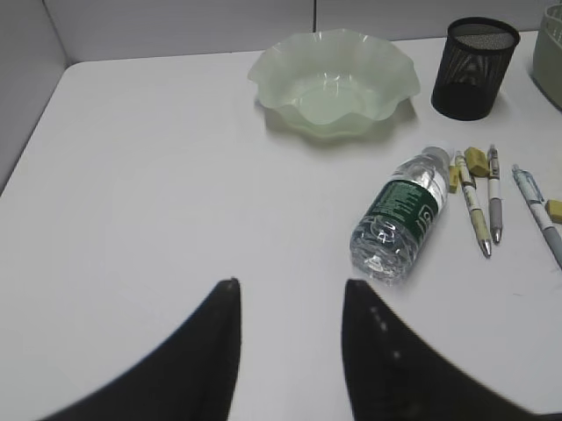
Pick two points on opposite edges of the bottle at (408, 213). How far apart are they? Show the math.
Real size: about 5.5 cm
Opposite edges: (376, 197), (431, 225)
Apparent size = sqrt((431 - 376)^2 + (225 - 197)^2) = 62 px
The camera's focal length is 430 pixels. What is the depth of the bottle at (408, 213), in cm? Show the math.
Depth = focal length * real size / apparent size = 430 * 5.5 / 62 = 38.1 cm
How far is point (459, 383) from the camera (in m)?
0.071
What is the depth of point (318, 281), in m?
0.401
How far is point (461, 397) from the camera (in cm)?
6.7
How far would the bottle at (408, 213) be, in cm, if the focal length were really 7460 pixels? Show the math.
Depth = focal length * real size / apparent size = 7460 * 5.5 / 62 = 661.8 cm
